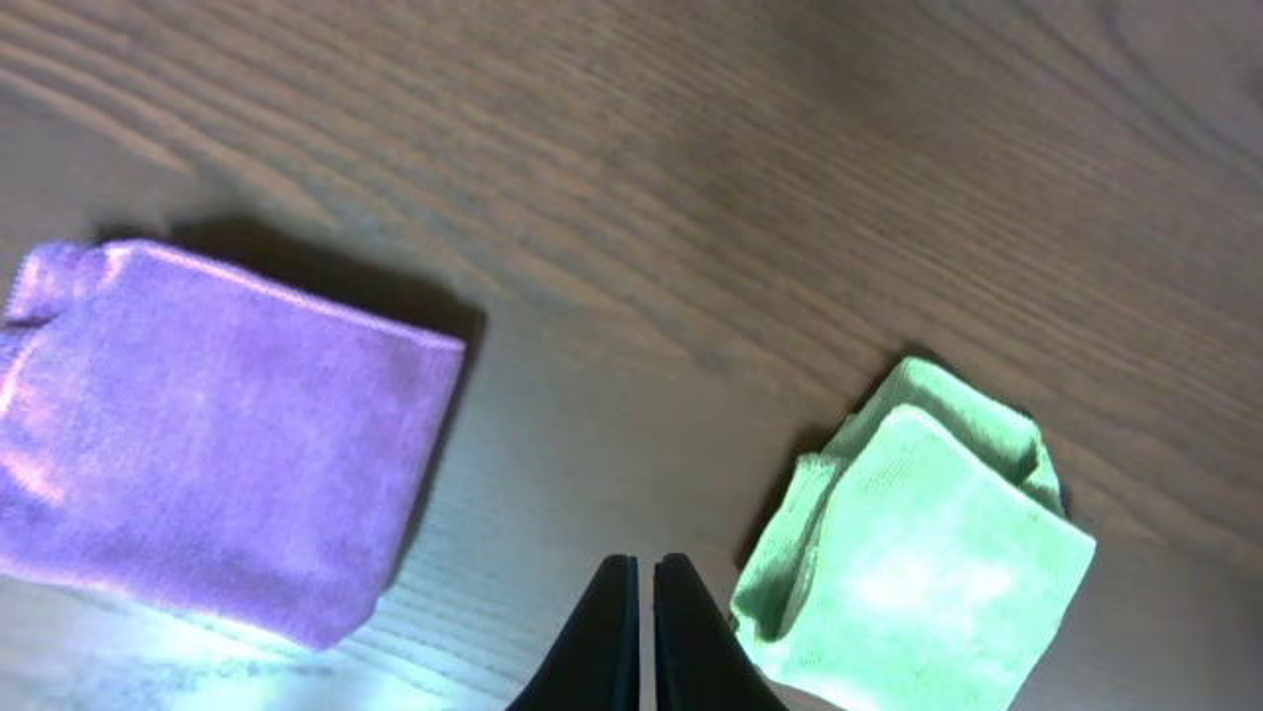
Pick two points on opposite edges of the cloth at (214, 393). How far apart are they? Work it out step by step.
Actual size ≈ 12.5 cm
Edge pixels: (150, 601), (252, 275)
Size in pixels = sqrt((252 - 150)^2 + (601 - 275)^2) = 342 px
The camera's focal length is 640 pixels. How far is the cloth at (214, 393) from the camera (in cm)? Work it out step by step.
Depth = focal length * actual size / size in pixels = 640 * 12.5 / 342 = 23.4 cm
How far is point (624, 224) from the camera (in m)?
0.28
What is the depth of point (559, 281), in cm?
28.2
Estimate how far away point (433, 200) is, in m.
0.27
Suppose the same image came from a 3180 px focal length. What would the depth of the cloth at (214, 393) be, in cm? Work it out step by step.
Depth = focal length * actual size / size in pixels = 3180 * 12.5 / 342 = 116.2 cm
